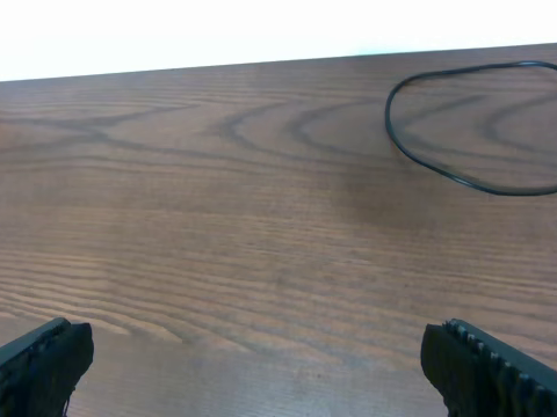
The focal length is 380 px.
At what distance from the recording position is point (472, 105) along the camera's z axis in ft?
1.354

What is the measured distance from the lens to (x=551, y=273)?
343 millimetres

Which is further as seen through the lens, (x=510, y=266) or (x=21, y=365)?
(x=510, y=266)

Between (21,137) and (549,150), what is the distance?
662 mm

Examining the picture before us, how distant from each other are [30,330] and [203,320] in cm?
21.4

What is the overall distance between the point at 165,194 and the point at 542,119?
1.359 feet

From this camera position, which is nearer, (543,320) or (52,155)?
(543,320)

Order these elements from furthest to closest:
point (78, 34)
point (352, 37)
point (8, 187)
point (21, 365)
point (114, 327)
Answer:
point (8, 187), point (78, 34), point (352, 37), point (114, 327), point (21, 365)

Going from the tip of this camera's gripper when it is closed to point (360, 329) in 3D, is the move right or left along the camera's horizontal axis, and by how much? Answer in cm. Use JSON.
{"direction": "right", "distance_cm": 8.2}

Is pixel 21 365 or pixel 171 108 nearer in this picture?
pixel 21 365

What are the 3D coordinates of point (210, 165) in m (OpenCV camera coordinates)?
(-0.082, -0.052, 0.451)

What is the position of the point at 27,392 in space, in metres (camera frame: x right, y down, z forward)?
(-0.047, 0.034, 0.067)

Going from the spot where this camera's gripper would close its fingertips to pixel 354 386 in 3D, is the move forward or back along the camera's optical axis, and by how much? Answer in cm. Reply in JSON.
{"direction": "forward", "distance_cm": 24.6}

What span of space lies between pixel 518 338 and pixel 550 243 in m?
0.092

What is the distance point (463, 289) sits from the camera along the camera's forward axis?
35.3 centimetres

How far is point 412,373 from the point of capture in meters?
0.336

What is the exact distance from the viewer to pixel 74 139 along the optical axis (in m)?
0.507

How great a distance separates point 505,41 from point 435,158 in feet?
0.519

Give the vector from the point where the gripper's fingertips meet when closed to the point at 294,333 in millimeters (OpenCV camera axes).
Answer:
(21, 87, 272)

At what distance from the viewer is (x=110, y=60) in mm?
516

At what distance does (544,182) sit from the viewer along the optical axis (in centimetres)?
37.1

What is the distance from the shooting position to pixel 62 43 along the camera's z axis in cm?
49.0

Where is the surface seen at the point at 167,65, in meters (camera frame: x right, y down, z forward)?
(-0.154, -0.198, 0.513)

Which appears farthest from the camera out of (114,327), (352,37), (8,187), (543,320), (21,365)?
(8,187)

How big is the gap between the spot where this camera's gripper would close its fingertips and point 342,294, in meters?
0.288

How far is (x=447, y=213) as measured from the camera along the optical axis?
379 millimetres

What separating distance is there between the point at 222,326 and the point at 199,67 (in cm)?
34.0
